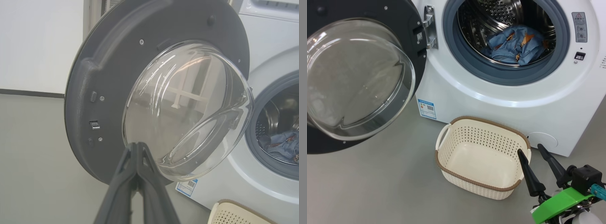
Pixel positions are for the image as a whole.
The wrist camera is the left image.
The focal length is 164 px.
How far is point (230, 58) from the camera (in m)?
0.347
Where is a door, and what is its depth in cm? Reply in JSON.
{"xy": [158, 91], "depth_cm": 27.0}
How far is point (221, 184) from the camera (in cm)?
58.4
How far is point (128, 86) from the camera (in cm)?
26.6
